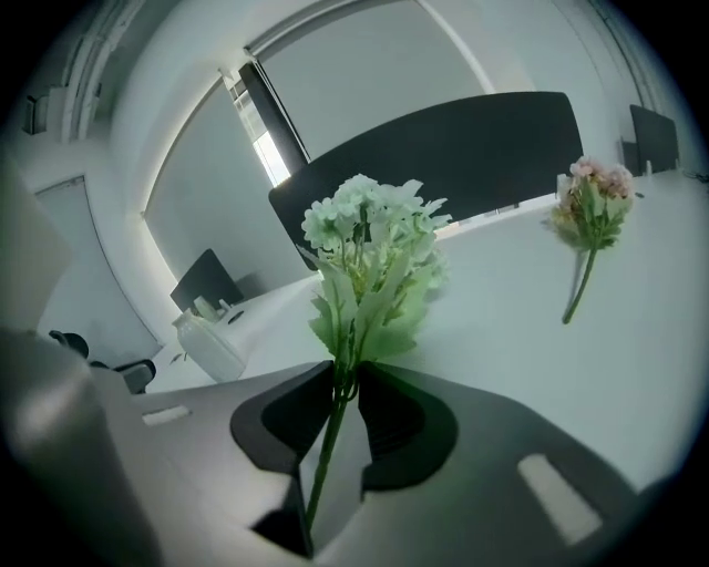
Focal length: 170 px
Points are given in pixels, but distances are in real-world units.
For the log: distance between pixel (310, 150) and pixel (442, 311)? Roughly 63.7 centimetres.
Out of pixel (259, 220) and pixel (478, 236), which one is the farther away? Pixel (259, 220) is the more distant one.
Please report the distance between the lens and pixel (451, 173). About 26.2 centimetres from the camera.
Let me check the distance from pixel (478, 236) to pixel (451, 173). Straight line: 13.2 centimetres.
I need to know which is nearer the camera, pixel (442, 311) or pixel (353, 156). Pixel (442, 311), I think.
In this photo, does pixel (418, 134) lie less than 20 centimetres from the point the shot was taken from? No.
